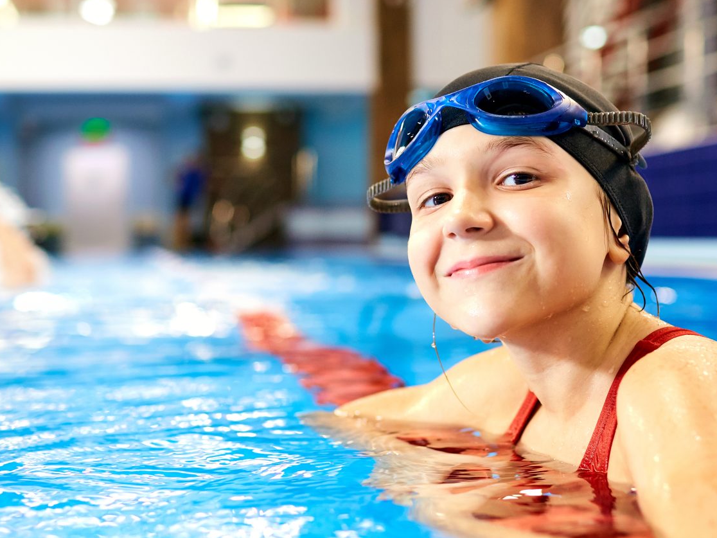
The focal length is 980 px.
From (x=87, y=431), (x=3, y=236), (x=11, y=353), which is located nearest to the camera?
(x=87, y=431)

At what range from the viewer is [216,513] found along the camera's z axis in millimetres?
1499

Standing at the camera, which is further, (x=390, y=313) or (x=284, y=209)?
(x=284, y=209)

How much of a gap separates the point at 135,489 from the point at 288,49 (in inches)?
618

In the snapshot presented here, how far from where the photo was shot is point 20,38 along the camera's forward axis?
53.2ft

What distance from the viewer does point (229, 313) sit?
18.3ft

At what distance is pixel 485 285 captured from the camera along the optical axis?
128 centimetres

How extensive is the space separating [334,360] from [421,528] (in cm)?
221

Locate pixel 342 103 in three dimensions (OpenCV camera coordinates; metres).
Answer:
(-0.30, -3.22, 18.90)

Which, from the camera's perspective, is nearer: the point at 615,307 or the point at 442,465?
the point at 615,307

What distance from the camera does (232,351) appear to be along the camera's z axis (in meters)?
3.82

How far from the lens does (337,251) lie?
16.7 metres

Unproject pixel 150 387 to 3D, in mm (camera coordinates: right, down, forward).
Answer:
(-619, 352, 2939)

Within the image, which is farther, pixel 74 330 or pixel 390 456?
pixel 74 330

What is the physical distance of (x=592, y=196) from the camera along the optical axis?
1310 mm

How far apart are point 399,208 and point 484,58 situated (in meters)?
15.9

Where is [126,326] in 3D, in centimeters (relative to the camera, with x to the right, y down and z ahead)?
(-116, 28, 491)

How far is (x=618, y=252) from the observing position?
1371 millimetres

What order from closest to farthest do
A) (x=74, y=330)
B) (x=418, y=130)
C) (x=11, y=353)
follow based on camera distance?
1. (x=418, y=130)
2. (x=11, y=353)
3. (x=74, y=330)

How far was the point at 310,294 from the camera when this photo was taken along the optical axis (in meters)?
7.09

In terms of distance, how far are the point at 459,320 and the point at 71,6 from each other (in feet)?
56.6

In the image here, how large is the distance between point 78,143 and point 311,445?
2046 cm

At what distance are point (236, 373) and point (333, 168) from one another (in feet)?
58.6
